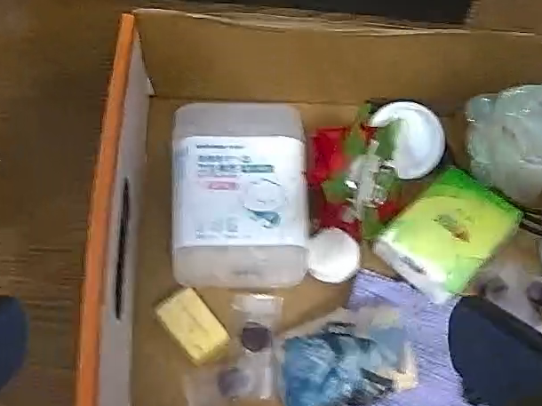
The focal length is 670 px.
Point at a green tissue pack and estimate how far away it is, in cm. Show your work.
Position in the image: (448, 233)
Edges: (411, 203), (485, 267)
Apparent size = sqrt((485 - 411)^2 + (267 - 203)^2) = 98 px
Real size ≈ 5.0 cm
Distance = focal length * real size / apparent size = 670 * 5.0 / 98 = 34.2 cm
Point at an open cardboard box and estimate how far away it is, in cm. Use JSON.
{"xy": [115, 219], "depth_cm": 27.9}
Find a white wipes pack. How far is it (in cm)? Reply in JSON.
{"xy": [239, 202], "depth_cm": 30.8}
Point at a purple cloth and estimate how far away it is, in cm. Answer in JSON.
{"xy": [408, 397], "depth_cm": 29.1}
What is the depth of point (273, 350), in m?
0.308
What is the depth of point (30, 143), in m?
0.369
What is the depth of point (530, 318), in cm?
31.5
